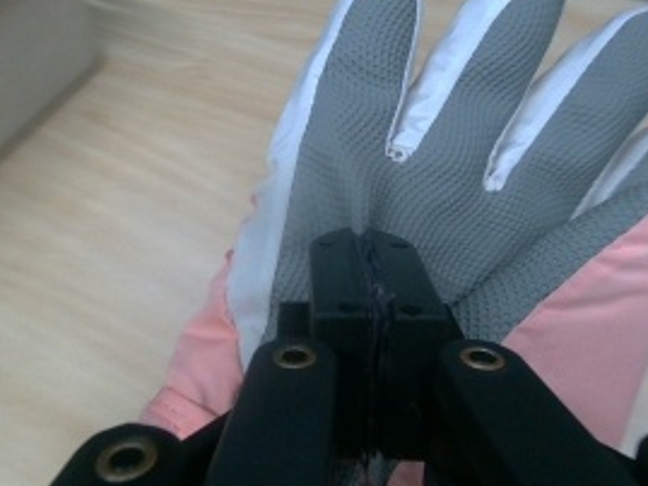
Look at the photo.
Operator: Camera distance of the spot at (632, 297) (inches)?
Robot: 4.5 in
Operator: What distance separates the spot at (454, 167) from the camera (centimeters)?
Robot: 13.7 cm
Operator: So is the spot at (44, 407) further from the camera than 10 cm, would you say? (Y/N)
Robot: Y
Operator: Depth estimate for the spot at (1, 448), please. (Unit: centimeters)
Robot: 19.9 cm
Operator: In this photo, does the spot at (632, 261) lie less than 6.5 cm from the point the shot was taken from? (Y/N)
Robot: N
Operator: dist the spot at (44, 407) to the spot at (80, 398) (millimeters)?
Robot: 15 mm
